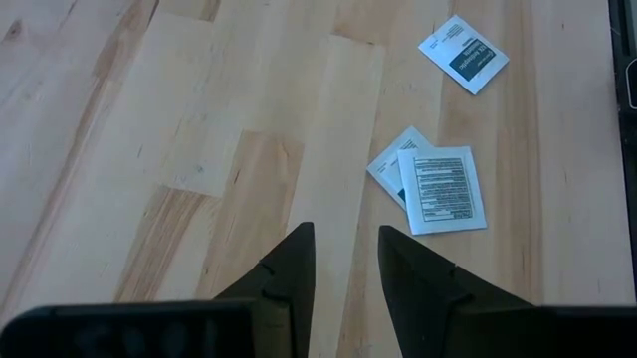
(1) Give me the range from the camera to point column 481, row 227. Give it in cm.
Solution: Approx. 20.9 cm.
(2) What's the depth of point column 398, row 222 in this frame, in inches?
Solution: Approx. 8.2 in.
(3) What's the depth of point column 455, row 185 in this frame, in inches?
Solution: Approx. 8.5 in.
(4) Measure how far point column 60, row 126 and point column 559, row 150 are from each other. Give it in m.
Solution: Approx. 0.344 m.
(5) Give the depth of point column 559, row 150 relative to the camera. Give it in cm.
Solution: Approx. 23.2 cm.
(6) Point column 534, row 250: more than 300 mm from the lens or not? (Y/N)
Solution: N.
